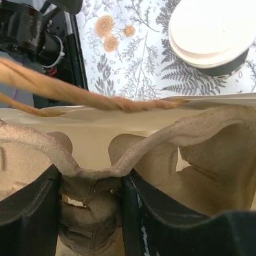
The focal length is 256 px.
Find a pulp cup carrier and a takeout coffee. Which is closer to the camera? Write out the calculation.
Pulp cup carrier: at (88, 225), depth ≈ 11.2 cm
Takeout coffee: at (215, 24), depth ≈ 25.5 cm
Depths: 11.2 < 25.5
Closer: pulp cup carrier
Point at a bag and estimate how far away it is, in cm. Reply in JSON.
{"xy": [249, 114], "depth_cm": 11.7}
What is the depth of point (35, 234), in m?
0.075
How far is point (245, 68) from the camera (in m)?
0.338
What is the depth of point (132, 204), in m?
0.093
